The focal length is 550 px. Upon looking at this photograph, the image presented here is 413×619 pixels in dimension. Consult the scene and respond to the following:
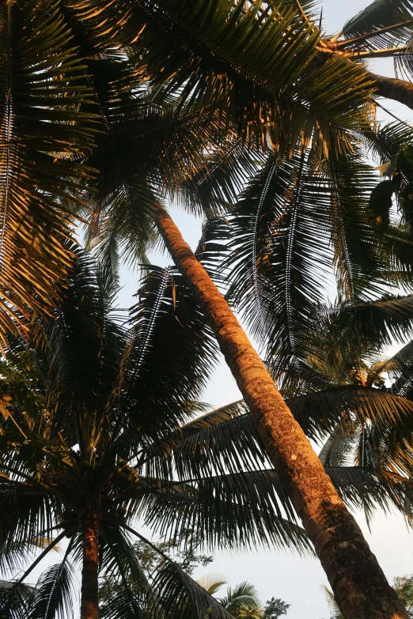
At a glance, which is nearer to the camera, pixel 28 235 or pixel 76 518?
pixel 28 235

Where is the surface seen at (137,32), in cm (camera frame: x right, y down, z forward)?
(-57, -230, 459)

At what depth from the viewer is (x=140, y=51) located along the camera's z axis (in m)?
4.68

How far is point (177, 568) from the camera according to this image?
6.96m

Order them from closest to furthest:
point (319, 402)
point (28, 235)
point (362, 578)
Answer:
point (362, 578) → point (28, 235) → point (319, 402)

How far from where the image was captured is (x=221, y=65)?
459 centimetres

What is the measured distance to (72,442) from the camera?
316 inches

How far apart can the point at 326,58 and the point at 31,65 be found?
296 centimetres

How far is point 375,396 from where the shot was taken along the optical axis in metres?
6.25

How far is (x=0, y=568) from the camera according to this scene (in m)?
8.68

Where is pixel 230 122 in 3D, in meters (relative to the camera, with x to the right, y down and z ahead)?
(0.28, -2.15, 6.38)

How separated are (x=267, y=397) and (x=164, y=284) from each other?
3.79 meters

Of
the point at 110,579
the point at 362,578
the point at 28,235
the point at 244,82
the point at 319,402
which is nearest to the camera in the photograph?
the point at 362,578

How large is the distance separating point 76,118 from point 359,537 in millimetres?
3119

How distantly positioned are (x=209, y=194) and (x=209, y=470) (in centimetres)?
446

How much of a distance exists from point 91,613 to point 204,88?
17.0 feet

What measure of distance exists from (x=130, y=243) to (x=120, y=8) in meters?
4.77

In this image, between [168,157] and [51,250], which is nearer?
[51,250]

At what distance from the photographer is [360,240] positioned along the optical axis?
702 centimetres

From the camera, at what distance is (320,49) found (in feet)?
17.2

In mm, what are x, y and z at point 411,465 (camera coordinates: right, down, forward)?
(2450, 1860, 6605)

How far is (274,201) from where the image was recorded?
747 cm

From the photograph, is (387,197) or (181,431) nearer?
(387,197)
